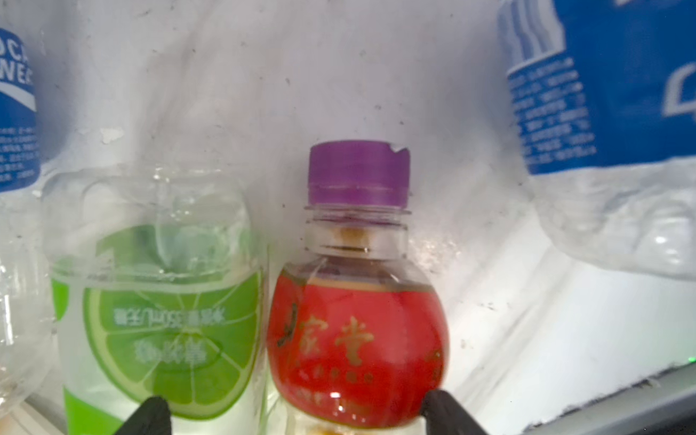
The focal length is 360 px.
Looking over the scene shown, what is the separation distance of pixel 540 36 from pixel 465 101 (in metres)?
0.038

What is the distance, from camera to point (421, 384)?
0.313ft

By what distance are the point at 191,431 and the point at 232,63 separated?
108mm

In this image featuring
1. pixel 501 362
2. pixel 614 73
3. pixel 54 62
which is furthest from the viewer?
pixel 501 362

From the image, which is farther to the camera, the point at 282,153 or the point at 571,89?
the point at 282,153

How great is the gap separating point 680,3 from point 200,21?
0.122m

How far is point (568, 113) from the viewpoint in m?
0.093

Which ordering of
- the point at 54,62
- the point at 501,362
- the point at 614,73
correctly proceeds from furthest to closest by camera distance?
1. the point at 501,362
2. the point at 54,62
3. the point at 614,73

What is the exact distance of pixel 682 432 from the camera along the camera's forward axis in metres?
0.159

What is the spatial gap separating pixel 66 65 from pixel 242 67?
0.222 feet

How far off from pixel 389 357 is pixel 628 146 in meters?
0.067

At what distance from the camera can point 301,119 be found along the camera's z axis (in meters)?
0.127

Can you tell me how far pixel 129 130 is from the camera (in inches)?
4.92

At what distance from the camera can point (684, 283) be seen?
0.484 ft

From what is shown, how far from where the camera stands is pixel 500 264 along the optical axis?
0.471 ft

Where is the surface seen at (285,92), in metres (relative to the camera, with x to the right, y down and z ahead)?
(-0.023, -0.042, 0.125)

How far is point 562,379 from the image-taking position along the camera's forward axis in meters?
0.156

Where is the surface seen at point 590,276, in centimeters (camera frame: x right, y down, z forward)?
(8.6, 2.0, 14.6)

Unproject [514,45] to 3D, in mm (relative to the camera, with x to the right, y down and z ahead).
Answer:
(41, -41, 98)

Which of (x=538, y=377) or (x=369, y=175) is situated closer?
(x=369, y=175)

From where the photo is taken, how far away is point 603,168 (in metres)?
0.090

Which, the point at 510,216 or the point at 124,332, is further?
the point at 510,216
